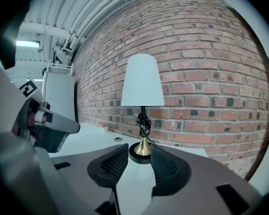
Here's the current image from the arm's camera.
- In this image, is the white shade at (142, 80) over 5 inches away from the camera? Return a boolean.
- True
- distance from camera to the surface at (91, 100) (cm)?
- 73.3 centimeters.
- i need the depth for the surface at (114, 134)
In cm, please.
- 48.0 centimeters.
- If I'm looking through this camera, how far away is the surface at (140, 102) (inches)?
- 7.2 inches.
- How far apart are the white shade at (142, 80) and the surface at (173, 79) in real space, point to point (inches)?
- 7.8 inches.
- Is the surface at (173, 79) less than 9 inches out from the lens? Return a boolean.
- False
